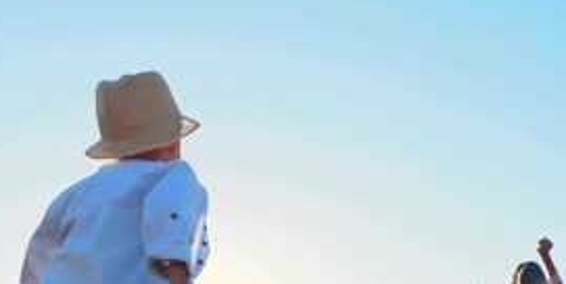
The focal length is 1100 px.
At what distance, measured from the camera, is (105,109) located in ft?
15.0

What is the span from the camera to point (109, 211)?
4164mm

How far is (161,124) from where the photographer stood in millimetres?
4498

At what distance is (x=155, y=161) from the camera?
4421 millimetres

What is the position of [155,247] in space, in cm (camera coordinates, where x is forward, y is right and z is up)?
(389, -45, -38)

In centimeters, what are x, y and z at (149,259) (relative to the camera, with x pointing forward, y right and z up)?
(393, -48, -43)

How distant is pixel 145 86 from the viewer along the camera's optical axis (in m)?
4.56

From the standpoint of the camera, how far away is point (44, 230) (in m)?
4.44

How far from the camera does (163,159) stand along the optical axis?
4.50 metres

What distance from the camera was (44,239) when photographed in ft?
14.6

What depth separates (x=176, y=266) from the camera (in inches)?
152
